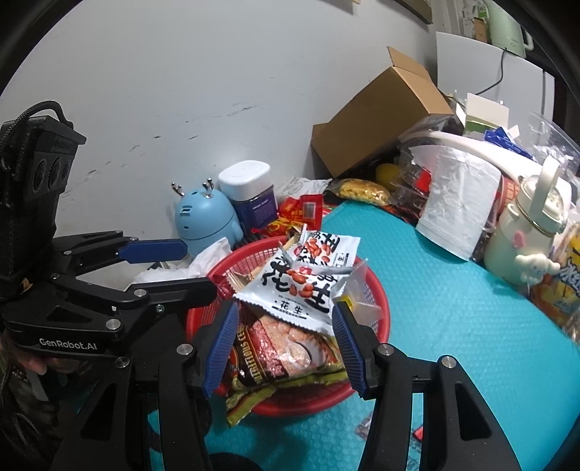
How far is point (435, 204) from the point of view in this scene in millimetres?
243

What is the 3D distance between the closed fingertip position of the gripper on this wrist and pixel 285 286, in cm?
2.1

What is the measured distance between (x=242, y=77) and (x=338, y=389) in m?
0.380

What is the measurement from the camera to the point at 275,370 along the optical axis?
118 millimetres

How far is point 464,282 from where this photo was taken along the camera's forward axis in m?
0.207

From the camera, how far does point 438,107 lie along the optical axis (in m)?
0.243

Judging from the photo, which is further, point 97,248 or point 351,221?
point 351,221

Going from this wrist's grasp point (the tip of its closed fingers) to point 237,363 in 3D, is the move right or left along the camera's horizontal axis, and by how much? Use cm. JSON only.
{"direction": "left", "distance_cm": 3.0}

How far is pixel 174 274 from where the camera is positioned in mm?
246

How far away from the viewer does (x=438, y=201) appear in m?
0.237

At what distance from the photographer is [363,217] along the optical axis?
0.322 metres

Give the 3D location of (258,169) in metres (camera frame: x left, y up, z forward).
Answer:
(0.037, 0.108, 0.295)

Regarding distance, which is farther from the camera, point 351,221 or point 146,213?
point 351,221

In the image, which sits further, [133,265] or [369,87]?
[133,265]

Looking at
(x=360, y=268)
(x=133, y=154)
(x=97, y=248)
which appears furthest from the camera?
(x=133, y=154)

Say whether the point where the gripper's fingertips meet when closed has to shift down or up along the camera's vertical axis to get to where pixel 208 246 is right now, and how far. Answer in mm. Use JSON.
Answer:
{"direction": "up", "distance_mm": 38}

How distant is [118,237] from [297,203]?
238mm

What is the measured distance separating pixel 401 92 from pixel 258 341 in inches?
13.05

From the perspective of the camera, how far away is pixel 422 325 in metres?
0.197

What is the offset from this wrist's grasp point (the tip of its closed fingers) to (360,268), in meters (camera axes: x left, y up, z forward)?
(-0.065, 0.018, 0.061)

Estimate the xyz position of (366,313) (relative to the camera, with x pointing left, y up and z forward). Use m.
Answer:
(-0.064, -0.052, 0.163)

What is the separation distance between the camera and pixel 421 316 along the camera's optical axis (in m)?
0.203

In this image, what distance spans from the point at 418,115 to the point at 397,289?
9.17 inches

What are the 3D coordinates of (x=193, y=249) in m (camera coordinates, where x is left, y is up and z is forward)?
(0.117, -0.002, 0.268)

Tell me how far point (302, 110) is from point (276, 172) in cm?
12.9

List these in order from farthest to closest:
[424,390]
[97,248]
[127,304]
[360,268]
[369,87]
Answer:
1. [369,87]
2. [360,268]
3. [97,248]
4. [127,304]
5. [424,390]

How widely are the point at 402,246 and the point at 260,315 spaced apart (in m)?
0.218
